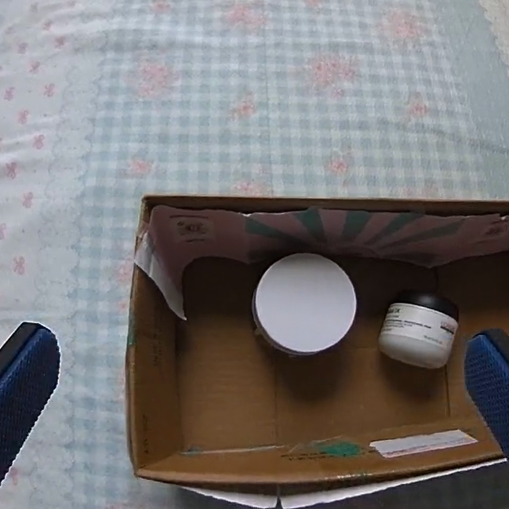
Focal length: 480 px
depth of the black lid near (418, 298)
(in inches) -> 13.1 in
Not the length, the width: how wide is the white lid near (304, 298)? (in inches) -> 2.8 in
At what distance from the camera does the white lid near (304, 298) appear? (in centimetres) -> 32.2 cm
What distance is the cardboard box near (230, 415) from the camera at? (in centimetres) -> 33.6 cm
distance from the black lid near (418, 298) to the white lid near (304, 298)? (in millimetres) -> 85 mm
